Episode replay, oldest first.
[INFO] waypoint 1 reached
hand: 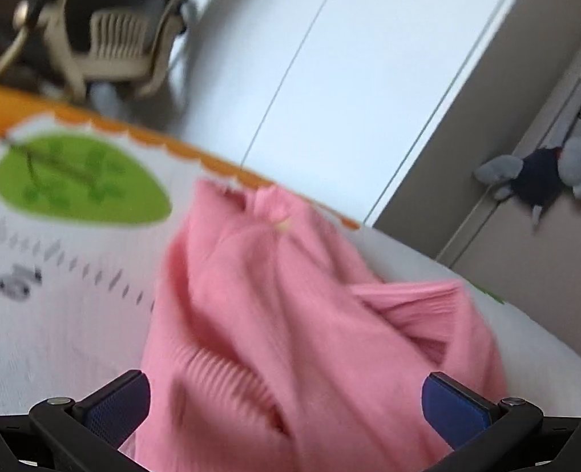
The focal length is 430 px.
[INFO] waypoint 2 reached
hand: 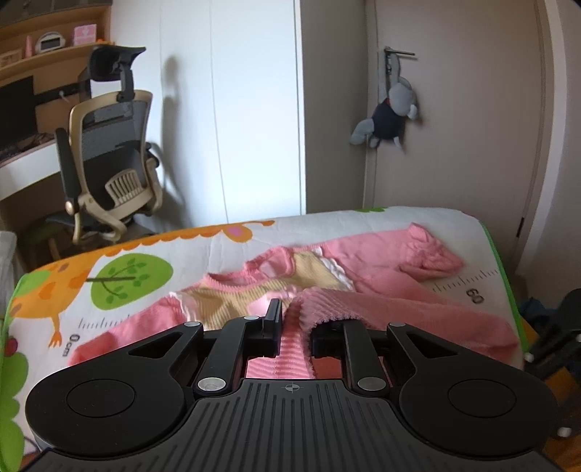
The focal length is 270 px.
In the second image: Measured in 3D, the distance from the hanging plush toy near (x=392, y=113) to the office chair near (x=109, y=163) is 1176 millimeters.
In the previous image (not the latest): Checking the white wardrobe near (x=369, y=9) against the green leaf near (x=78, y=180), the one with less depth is the green leaf.
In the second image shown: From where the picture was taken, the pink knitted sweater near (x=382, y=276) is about 362 millimeters away.
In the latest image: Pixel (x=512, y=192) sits 905 millimeters from the camera.
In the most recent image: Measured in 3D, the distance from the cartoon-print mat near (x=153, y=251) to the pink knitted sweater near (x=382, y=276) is 395 millimeters.
